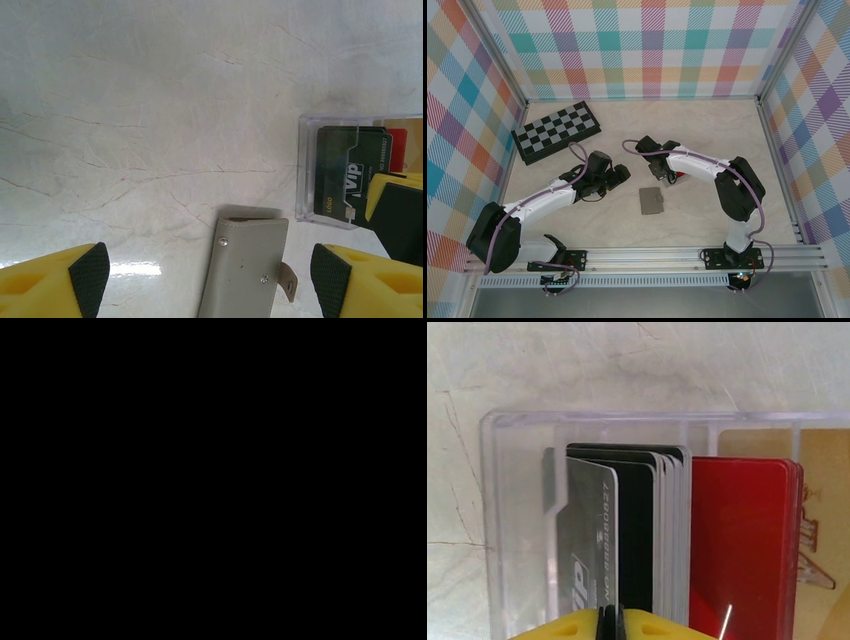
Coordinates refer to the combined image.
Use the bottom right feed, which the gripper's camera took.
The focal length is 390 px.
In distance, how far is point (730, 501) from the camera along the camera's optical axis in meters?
0.11

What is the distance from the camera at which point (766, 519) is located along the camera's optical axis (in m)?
0.11

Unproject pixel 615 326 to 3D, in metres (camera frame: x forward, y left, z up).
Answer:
(0.146, 0.009, 0.059)

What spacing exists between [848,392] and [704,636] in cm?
17.1

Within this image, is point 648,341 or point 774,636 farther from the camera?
point 648,341

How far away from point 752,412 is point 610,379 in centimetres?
6.8

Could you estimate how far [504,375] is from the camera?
0.433ft

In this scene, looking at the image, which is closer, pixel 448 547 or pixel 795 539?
pixel 795 539

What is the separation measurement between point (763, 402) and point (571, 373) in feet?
0.29

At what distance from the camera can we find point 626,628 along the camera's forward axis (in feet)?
0.25

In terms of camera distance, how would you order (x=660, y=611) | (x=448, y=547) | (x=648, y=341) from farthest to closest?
1. (x=648, y=341)
2. (x=448, y=547)
3. (x=660, y=611)

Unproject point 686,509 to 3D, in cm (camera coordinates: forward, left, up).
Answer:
(9.8, -1.2, -0.7)

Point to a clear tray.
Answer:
[515,424]

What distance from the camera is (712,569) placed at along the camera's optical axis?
113 millimetres

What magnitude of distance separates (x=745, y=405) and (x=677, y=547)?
3.90 inches

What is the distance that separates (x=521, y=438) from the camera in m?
0.14

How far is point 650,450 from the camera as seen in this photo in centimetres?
10.0

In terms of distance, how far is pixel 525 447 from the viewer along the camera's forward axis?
0.453 ft
